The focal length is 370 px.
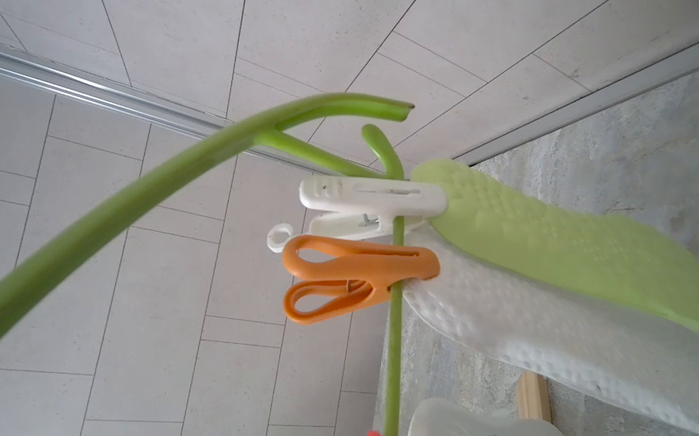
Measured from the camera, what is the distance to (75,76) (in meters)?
0.58

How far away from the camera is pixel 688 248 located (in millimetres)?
250

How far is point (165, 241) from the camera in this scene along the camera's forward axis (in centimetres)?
62.4

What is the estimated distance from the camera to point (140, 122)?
0.63 metres

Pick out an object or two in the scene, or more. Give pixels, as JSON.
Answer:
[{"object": "green insole", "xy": [587, 254]}, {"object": "white pin", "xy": [370, 196]}, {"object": "orange pin", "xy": [358, 265]}, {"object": "hanger", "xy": [226, 137]}, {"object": "pale insole", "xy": [559, 352]}]

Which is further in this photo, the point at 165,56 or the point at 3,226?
the point at 3,226

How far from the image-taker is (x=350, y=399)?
0.68 m

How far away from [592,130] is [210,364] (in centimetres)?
62.4

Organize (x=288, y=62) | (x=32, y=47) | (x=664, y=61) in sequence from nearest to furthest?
(x=664, y=61)
(x=288, y=62)
(x=32, y=47)

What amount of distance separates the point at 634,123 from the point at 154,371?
2.286 ft

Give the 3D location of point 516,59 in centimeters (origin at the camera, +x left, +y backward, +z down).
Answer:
(-16.5, -35.9, -14.5)

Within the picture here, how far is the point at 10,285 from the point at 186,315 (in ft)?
1.94

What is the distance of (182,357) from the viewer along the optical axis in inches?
24.17

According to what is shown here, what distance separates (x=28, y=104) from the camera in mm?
585

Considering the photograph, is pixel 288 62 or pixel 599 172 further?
pixel 288 62

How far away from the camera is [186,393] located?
24.01 inches

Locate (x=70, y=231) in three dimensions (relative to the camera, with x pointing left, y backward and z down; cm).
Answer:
(6.2, -8.9, 0.3)

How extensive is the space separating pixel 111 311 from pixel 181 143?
26.5cm
